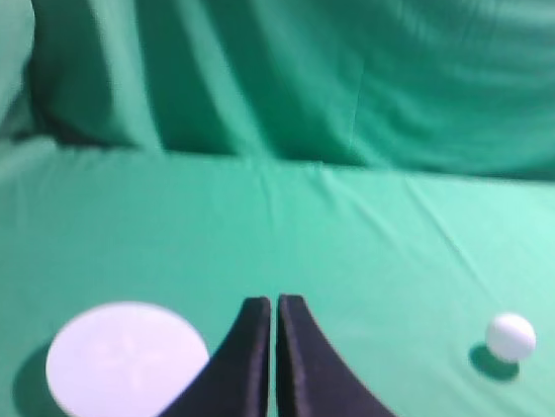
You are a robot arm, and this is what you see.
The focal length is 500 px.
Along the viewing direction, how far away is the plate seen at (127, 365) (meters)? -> That's 0.370 meters.
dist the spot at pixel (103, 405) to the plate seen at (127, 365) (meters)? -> About 0.036 meters, straight-line.
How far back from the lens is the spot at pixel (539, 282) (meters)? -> I'd estimate 0.565 meters.
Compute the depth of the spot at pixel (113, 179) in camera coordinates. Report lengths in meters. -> That's 0.626 meters.
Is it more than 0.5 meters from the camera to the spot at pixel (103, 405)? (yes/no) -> no
